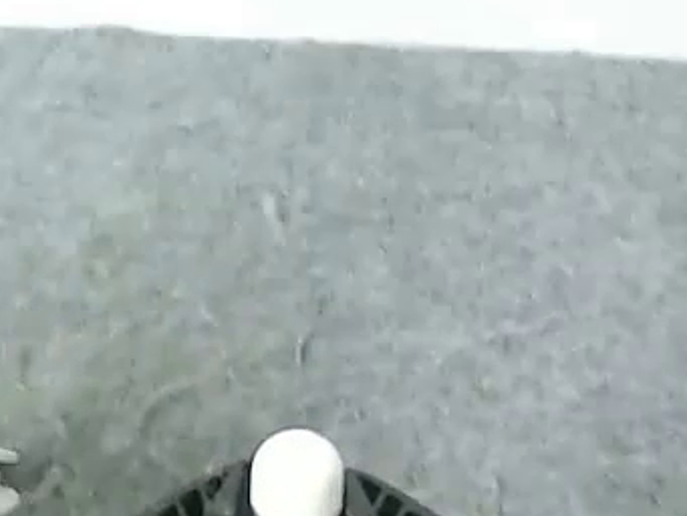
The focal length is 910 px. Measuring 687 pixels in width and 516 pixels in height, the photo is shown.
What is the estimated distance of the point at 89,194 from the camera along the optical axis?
43.5cm

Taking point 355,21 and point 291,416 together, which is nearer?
point 291,416

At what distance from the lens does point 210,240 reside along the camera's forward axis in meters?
0.40

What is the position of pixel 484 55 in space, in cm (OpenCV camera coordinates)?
(6.9, -9.8, 45.5)

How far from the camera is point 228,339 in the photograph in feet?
1.19

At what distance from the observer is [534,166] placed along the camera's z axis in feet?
1.31

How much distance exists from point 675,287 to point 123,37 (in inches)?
12.84

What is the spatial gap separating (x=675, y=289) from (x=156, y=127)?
0.26 meters

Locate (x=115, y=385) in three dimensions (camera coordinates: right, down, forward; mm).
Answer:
(-90, 50, 357)

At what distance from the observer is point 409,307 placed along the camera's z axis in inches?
14.19

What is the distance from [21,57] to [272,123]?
0.17m

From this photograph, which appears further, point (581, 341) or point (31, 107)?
point (31, 107)

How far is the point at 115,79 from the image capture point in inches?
19.38

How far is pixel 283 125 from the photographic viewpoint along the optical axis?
44.5 centimetres

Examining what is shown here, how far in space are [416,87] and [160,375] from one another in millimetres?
191

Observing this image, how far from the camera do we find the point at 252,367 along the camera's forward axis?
35.2 centimetres

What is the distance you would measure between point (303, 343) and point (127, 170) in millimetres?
144

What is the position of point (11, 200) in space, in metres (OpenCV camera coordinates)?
(-0.159, -0.027, 0.442)

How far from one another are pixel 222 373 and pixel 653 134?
0.21 metres

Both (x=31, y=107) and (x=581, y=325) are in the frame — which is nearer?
(x=581, y=325)

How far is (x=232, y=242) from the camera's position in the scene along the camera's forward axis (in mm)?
398
